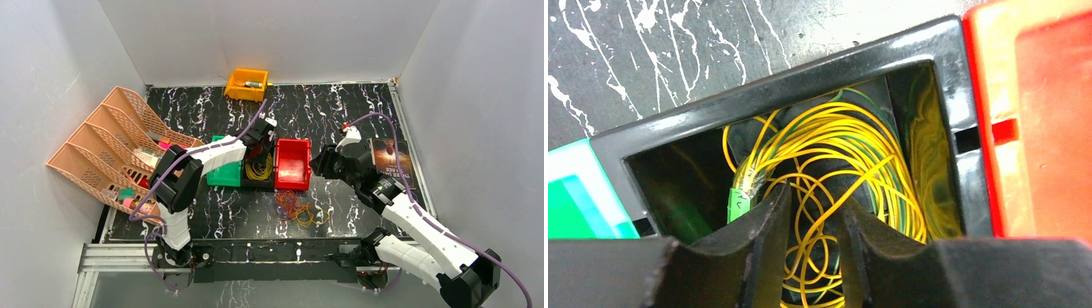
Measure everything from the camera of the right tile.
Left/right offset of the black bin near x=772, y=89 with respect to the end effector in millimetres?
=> 10 millimeters to the left.
